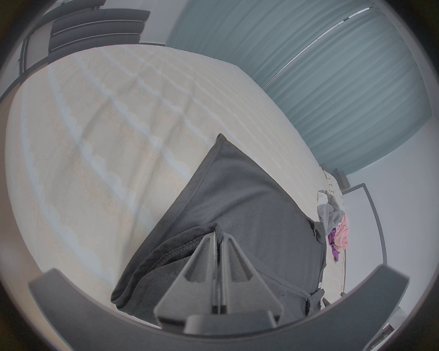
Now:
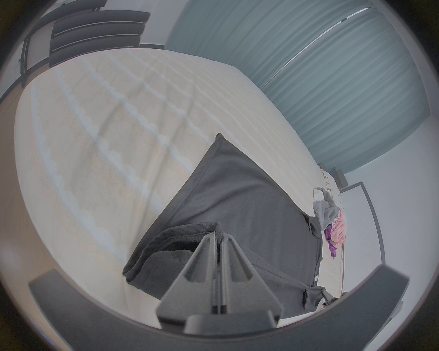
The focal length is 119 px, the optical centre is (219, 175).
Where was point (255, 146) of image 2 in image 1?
[260, 147]
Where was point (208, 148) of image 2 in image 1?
[208, 151]
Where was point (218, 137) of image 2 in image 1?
[220, 138]
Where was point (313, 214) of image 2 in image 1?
[318, 219]
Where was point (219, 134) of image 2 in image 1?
[220, 135]
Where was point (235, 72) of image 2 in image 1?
[237, 70]
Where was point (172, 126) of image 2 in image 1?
[167, 126]
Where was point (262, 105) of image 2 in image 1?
[265, 104]
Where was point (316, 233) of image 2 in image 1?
[321, 239]
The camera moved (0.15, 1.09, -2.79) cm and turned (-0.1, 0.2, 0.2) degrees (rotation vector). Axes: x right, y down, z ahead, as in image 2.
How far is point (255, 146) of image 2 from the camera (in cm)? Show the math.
Same point in image 1: (260, 147)
Lens distortion: small
Without the rotation = (260, 147) rotated by (0.1, -0.2, -0.2) degrees = (259, 147)
Disparity in x = 259 − 255 = 4 px, too small to triangulate
Depth by eye ≈ 34.2 cm
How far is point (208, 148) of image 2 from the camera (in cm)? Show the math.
Same point in image 1: (208, 151)
Lens distortion: small
Without the rotation = (208, 151) rotated by (0.1, -0.2, -0.2) degrees = (207, 151)
Disparity in y = 151 − 148 = 3 px, too small to triangulate
Depth by eye ≈ 22.6 cm
